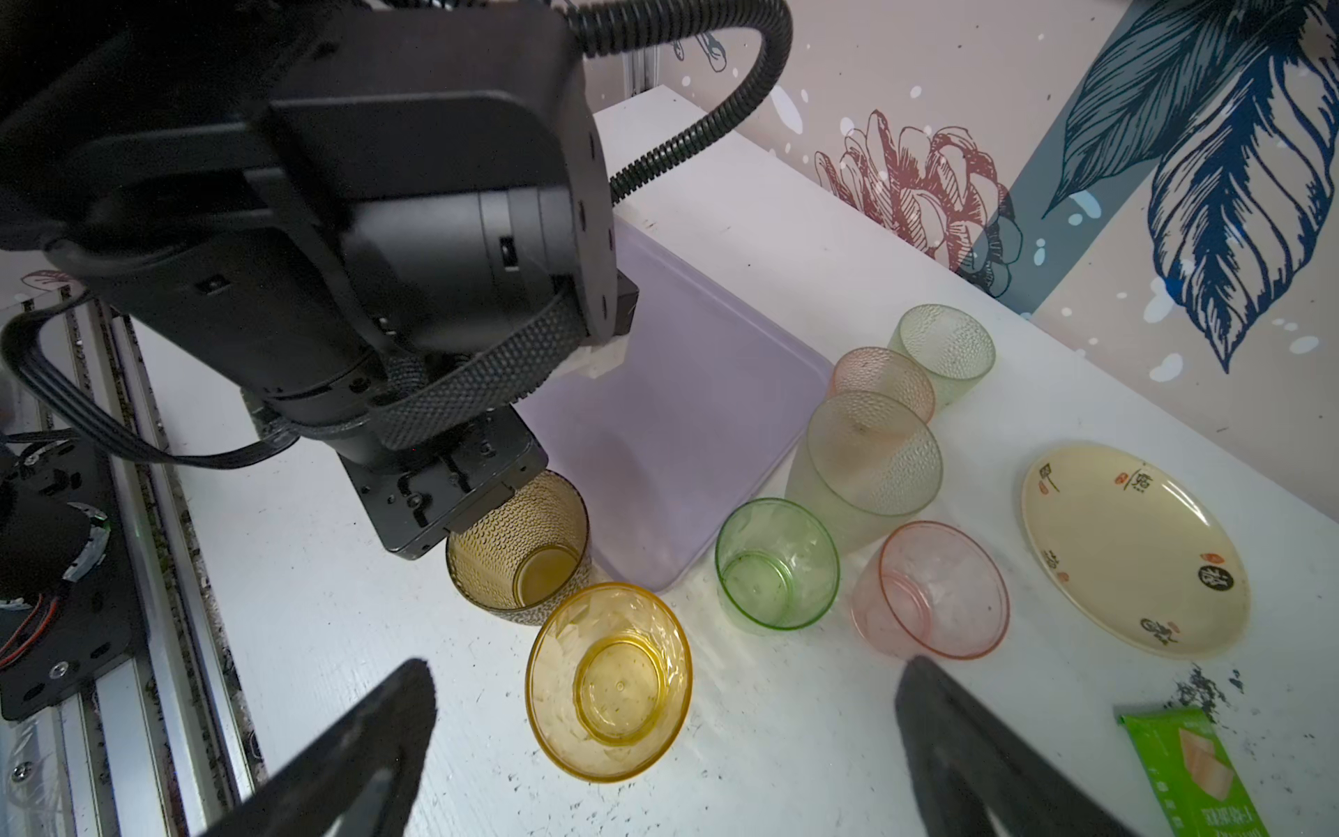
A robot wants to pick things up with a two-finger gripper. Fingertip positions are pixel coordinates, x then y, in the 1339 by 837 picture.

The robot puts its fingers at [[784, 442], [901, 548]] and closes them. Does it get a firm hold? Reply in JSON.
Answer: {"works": true}

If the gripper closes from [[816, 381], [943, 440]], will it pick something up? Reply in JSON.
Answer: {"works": false, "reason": "slips"}

